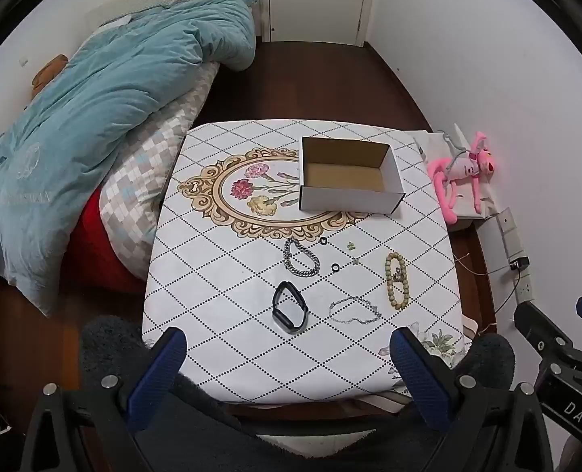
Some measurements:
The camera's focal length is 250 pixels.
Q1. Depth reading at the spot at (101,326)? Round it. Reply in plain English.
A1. The scene depth at the spot at (101,326) is 29 centimeters.

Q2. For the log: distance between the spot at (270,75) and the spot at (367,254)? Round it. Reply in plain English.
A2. The distance from the spot at (270,75) to the spot at (367,254) is 155 centimeters.

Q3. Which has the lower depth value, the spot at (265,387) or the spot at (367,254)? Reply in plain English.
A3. Out of the spot at (265,387) and the spot at (367,254), closest to the camera is the spot at (265,387).

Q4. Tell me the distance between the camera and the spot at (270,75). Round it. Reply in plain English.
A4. From where the picture was taken, the spot at (270,75) is about 143 centimeters away.

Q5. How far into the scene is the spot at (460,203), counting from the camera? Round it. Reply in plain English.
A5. From where the picture was taken, the spot at (460,203) is about 77 centimeters away.

